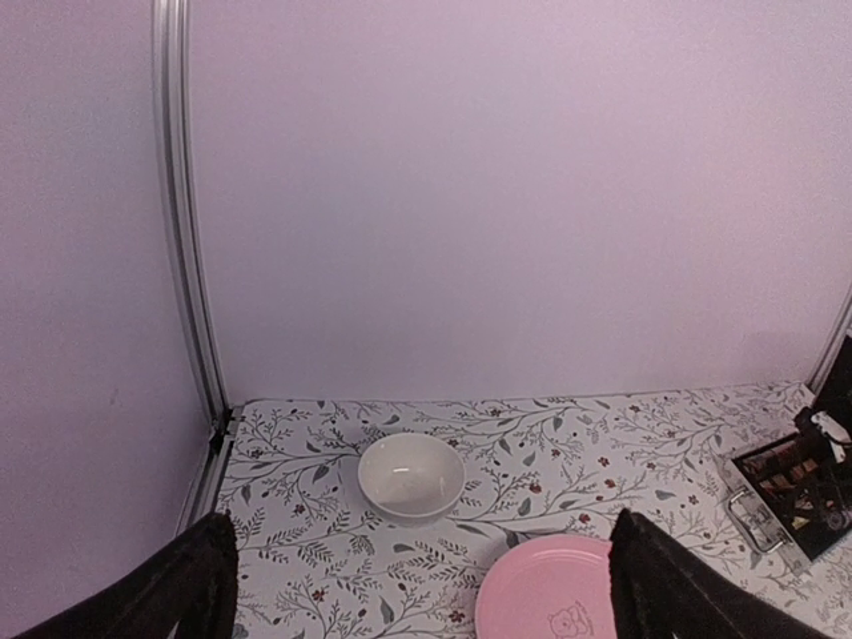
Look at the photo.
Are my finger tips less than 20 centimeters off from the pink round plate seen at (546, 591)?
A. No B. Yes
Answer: A. No
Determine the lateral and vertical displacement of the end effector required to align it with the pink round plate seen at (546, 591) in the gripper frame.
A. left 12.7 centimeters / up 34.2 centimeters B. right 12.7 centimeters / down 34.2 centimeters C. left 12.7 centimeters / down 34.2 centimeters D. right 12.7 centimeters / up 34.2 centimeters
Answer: B. right 12.7 centimeters / down 34.2 centimeters
